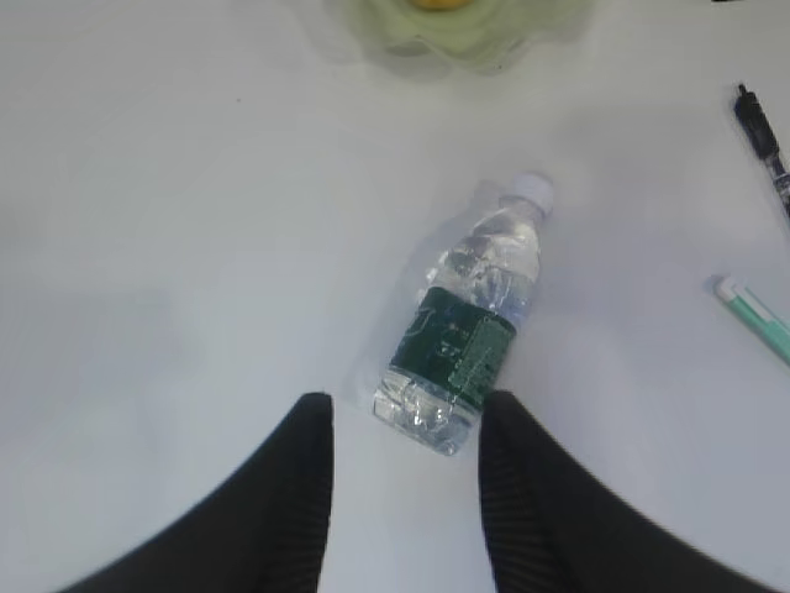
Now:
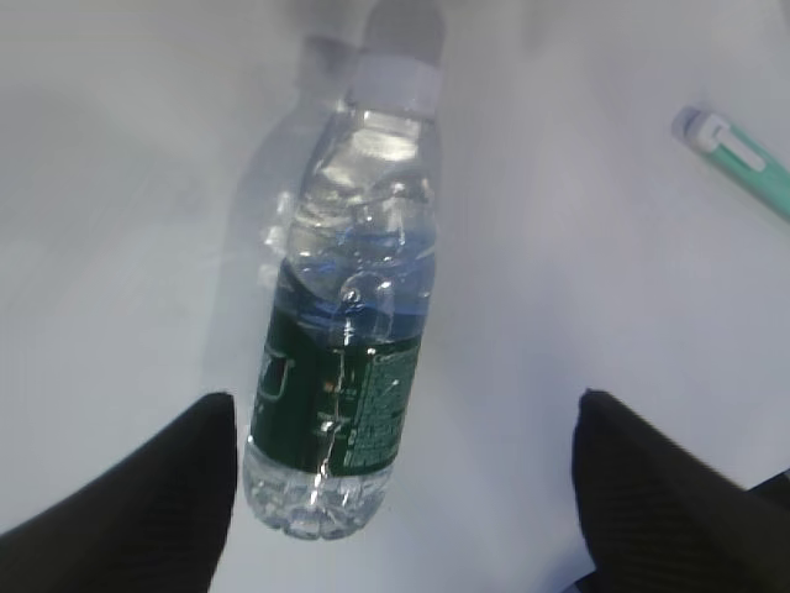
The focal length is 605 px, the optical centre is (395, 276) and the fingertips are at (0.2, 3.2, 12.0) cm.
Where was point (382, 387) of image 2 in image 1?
[484, 341]
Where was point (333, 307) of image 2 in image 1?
[467, 286]
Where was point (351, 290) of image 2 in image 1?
[480, 280]
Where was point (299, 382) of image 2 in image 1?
[434, 323]
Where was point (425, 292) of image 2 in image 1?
[524, 301]
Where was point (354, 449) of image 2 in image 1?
[457, 373]
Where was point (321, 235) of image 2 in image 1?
[467, 256]
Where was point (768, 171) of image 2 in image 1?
[773, 323]
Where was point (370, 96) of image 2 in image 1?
[514, 192]
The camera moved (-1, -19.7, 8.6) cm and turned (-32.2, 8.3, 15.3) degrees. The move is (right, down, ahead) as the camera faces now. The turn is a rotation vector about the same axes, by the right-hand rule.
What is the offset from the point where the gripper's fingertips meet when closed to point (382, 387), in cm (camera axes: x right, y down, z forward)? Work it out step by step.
Same point in image 1: (484, 341)
Lens distortion: small
With the camera's turn undone = (484, 341) rotated by (32.2, -8.3, -15.3) degrees = (365, -32)
Shift in y = -32 - 387 = -419 px
Pixels from centre = -32 - 276 = -308 px
Depth = (focal length * move down - pixels from centre * move ahead) / shift = (605 * (-19.7) - (-308) * 8.6) / (-419) = (-11918.5 - (-2648.8)) / (-419) = -9269.7 / (-419) = 22.1 cm
Right of the camera = (x - centre x) * depth / focal length = (382 - 395) * 22.1 / 605 = -0.5 cm
Down from the camera = (y - centre y) * depth / focal length = (387 - 276) * 22.1 / 605 = 4.1 cm
From the fingertips = (right, down, depth) - fingertips = (-0.5, 4.1, 22.1) - (0.2, 3.2, 12.0) = (-0.7, 0.9, 10.1) cm
Between the fingers? no
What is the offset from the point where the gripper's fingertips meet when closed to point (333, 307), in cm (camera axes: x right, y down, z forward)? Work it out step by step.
Same point in image 1: (467, 286)
Lens distortion: small
With the camera's turn undone = (467, 286) rotated by (32.2, -8.3, -15.3) degrees = (331, -97)
Shift in y = -97 - 307 = -404 px
Pixels from centre = -97 - 276 = -373 px
Depth = (focal length * move down - pixels from centre * move ahead) / shift = (605 * (-19.7) - (-373) * 8.6) / (-404) = (-11918.5 - (-3207.8)) / (-404) = -8710.7 / (-404) = 21.6 cm
Right of the camera = (x - centre x) * depth / focal length = (333 - 395) * 21.6 / 605 = -2.2 cm
Down from the camera = (y - centre y) * depth / focal length = (307 - 276) * 21.6 / 605 = 1.1 cm
From the fingertips = (right, down, depth) - fingertips = (-2.2, 1.1, 21.6) - (0.2, 3.2, 12.0) = (-2.4, -2.1, 9.6) cm
Between the fingers? no
